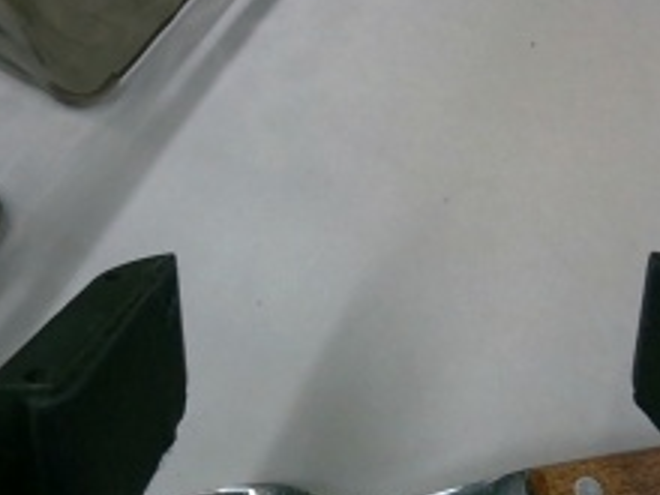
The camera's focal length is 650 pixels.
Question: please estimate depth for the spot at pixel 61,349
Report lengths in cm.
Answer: 7.2

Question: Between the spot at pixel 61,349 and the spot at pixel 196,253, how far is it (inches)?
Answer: 3.9

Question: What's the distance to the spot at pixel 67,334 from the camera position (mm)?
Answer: 76

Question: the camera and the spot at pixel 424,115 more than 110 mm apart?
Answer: Yes.

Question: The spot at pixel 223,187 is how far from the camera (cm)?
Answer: 17.9

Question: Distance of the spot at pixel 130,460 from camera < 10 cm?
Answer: Yes.

